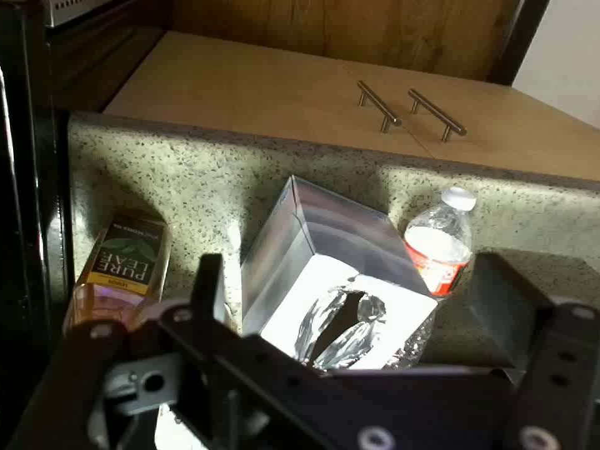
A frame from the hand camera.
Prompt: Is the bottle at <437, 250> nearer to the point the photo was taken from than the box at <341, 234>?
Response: No

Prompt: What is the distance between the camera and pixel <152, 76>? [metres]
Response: That's 0.672 m.

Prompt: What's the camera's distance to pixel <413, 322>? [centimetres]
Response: Depth: 36.3 cm.

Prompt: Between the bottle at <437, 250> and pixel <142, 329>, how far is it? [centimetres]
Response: Around 35.5 cm, point to point.

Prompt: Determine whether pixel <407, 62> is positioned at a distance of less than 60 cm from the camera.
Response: No

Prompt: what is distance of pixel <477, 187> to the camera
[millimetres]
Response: About 470 mm from the camera.

